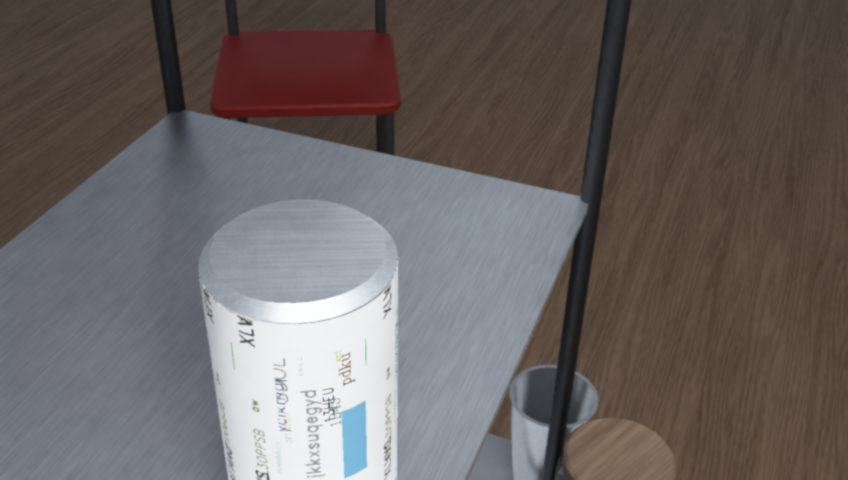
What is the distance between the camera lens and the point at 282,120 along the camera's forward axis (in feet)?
10.212

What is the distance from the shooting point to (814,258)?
2.575 m

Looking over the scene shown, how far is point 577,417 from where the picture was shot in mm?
775

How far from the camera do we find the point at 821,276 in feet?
8.245

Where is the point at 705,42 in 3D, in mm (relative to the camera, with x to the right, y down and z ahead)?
(1048, -736, 3656)

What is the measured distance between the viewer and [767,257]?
2574mm

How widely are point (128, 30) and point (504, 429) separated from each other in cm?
233.6

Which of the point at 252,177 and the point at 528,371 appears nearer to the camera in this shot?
the point at 252,177

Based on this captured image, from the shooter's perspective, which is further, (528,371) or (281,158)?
(528,371)

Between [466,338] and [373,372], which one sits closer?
[373,372]

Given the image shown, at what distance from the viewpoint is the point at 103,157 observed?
291.0 cm

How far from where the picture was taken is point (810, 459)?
6.606ft

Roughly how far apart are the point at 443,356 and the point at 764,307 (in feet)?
6.941

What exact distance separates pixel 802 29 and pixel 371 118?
1.792 metres

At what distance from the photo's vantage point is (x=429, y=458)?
0.412 metres

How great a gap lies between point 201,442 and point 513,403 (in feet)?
1.182

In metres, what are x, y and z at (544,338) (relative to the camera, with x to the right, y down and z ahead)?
(0.282, 0.231, 2.298)

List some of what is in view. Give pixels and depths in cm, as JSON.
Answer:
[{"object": "can", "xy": [304, 342], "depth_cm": 30.6}]
